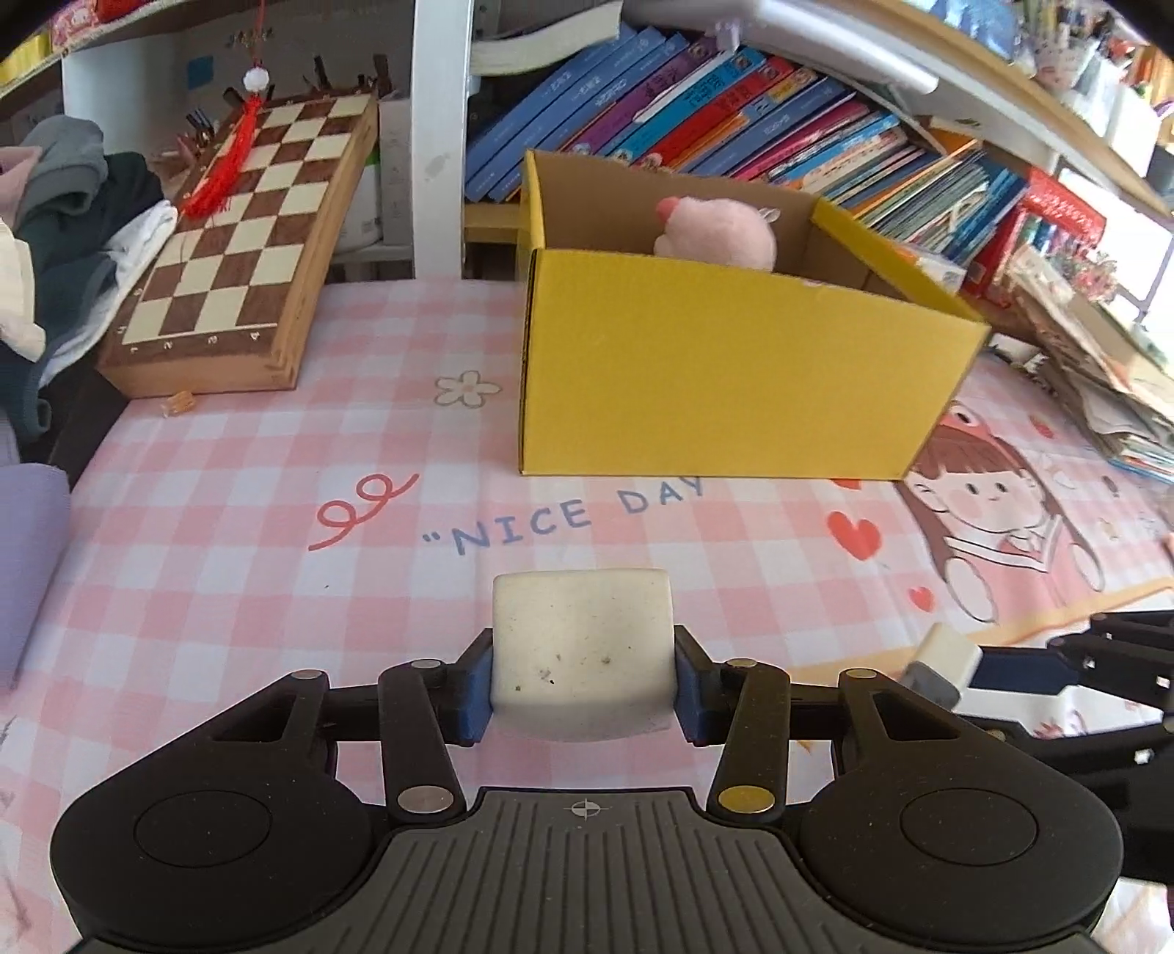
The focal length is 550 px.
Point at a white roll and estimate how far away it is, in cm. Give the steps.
Position in the image: (580, 641)
Edge pixels: (579, 571), (585, 740)
Size in the image = √((585 − 579)² + (740 − 571)²) = 169 px
Real size ≈ 4.4 cm
Depth = focal length × real size ÷ size in the image = 550 × 4.4 ÷ 169 = 14.3 cm
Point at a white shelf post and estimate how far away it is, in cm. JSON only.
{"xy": [430, 57], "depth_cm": 27.4}
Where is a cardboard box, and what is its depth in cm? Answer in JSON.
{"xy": [654, 365], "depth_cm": 22.4}
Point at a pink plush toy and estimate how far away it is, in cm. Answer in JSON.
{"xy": [703, 230], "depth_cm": 30.7}
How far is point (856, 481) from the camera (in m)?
0.30
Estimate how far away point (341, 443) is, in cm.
26.9
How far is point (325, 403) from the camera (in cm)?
28.9
